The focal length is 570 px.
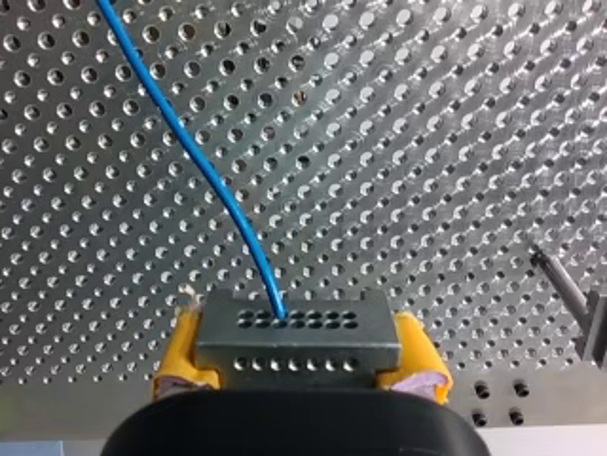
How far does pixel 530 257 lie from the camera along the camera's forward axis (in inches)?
15.33

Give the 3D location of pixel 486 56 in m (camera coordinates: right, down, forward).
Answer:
(0.103, -0.096, 0.327)

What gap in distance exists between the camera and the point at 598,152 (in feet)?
1.163

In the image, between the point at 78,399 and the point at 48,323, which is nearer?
the point at 48,323

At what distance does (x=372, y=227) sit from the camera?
37.9 cm

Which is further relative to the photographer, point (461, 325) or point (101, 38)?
point (461, 325)

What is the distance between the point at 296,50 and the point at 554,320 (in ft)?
0.863

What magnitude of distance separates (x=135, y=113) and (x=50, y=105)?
50mm

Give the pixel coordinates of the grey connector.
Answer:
(294, 329)

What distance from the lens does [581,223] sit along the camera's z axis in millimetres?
377

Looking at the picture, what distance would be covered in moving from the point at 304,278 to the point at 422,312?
91mm

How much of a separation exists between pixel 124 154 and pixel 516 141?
0.794 feet

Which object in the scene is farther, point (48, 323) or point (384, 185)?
point (48, 323)

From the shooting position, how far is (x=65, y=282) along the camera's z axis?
400mm

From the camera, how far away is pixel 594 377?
43.9 cm

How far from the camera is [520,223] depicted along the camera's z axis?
377mm

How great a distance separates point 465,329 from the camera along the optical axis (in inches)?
16.47

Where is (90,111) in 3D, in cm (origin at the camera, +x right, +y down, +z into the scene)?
(-12.8, -7.0, 34.2)
